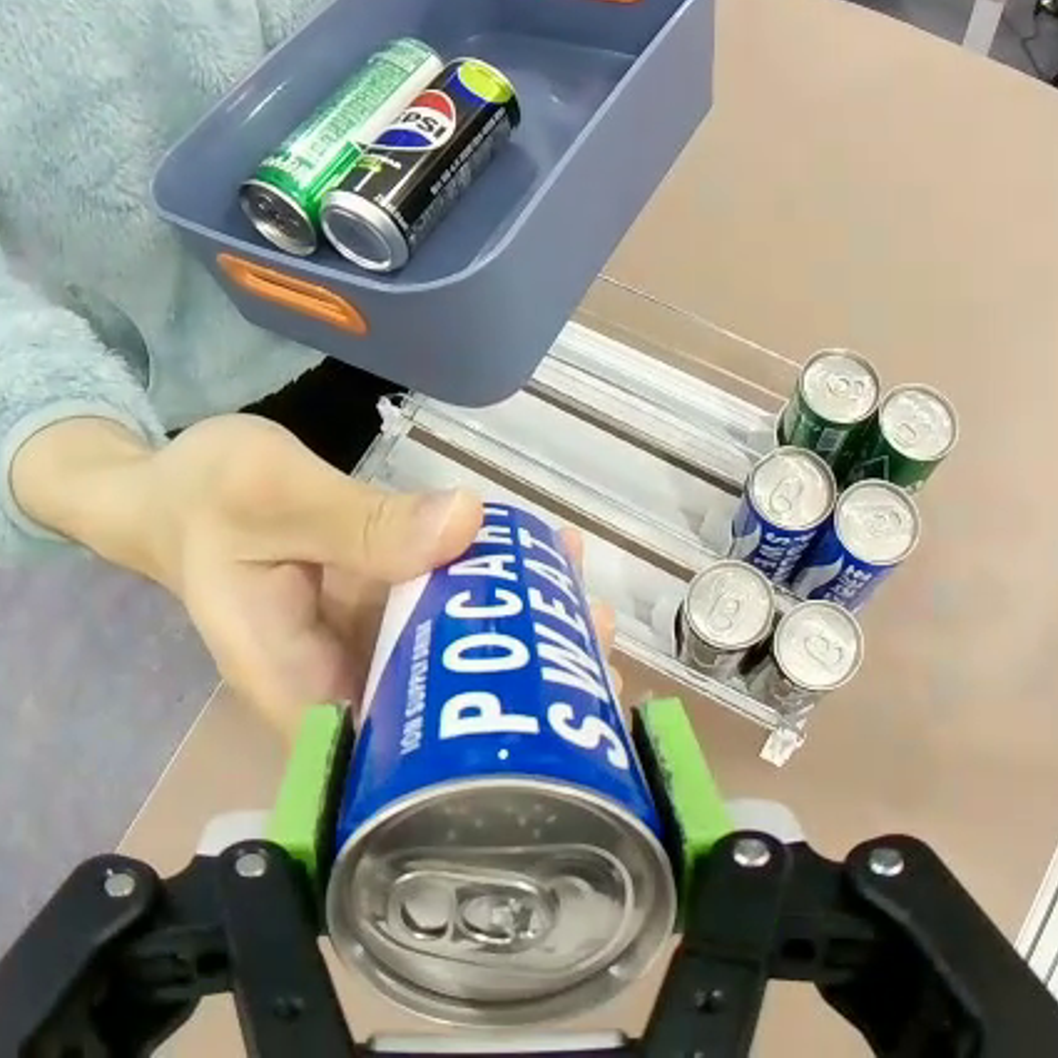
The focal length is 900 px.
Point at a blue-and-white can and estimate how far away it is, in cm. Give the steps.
Position in the image: (785, 504)
Endpoints: (744, 488), (817, 531)
Span in the image = sqrt((817 - 744)**2 + (531 - 488)**2) = 85 px
Physical span ~ 4.9 cm
Distance = focal length * physical span / span in the image = 900 * 4.9 / 85 = 51.9 cm
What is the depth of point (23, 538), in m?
0.316
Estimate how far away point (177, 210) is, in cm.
40.3
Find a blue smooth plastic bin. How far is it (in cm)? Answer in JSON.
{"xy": [504, 299], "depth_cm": 34.8}
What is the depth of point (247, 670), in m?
0.241
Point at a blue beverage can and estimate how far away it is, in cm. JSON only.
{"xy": [504, 894], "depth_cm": 10.9}
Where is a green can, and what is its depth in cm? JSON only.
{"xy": [912, 434], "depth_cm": 49.8}
